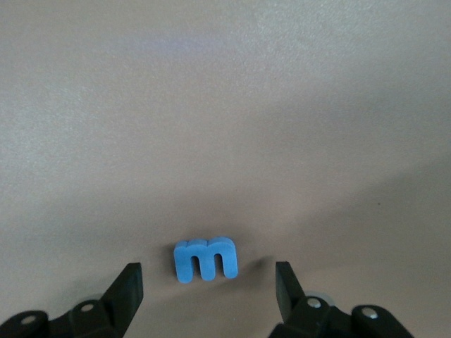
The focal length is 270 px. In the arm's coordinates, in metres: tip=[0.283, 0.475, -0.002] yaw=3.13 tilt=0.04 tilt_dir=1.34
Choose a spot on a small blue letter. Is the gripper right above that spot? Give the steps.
Small blue letter: at (202, 249)
Where the gripper would land: (209, 269)
Error right in the picture ≈ -0.003 m
Error up in the picture ≈ 0.013 m
Picture right, in the arm's axes = (cos(yaw), sin(yaw)) = (cos(3.13), sin(3.13)) = (-1.000, 0.012)
Picture up, in the arm's axes = (-sin(yaw), cos(yaw)) = (-0.012, -1.000)
Move = error right · picture right + error up · picture up = -0.003 · (-1.000, 0.012) + 0.013 · (-0.012, -1.000) = (0.003, -0.013) m
Target = tip + move = (0.283, 0.475) + (0.003, -0.013) = (0.286, 0.462) m
Length of the move = √(0.003² + (-0.013)²) = 0.013 m
Lined up (within 0.02 m)? 0.013 < 0.02, so yes
